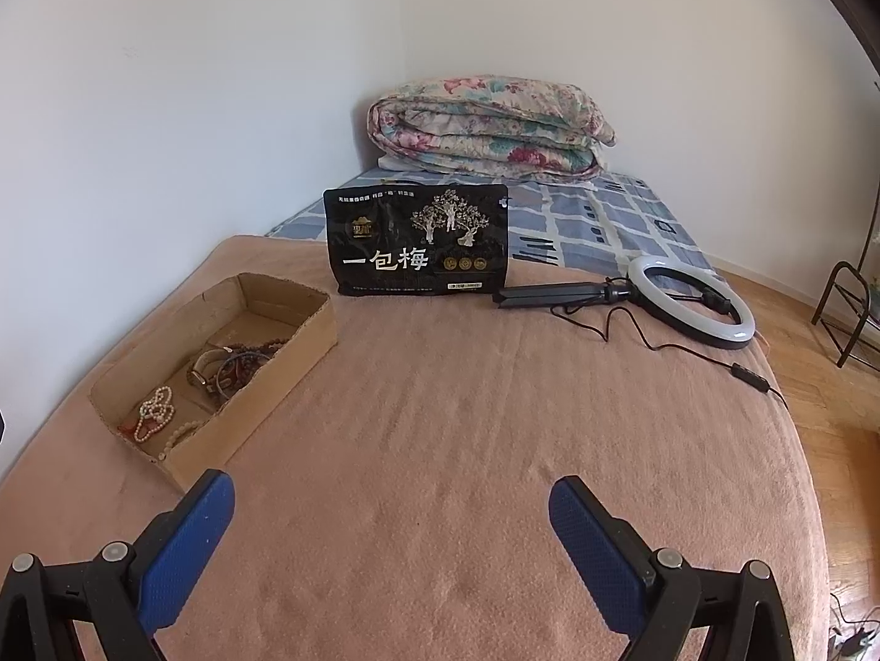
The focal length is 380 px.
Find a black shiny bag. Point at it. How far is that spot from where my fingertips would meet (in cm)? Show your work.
Where the fingertips would meet: at (390, 466), depth ≈ 12.9 cm
Black shiny bag: at (419, 241), depth ≈ 47.9 cm
Forward = object depth - fingertip depth = 47.9 - 12.9 = 35.0 cm
Right of the fingertips ≈ 4.0 cm
Down from the fingertips ≈ -19.2 cm
Total distance = √(forward² + right² + down²) = √(35.0² + 4.0² + (-19.2)²) = 40.1 cm
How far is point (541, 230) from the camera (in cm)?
71.9
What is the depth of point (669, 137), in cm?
103.7
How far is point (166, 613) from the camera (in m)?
0.061
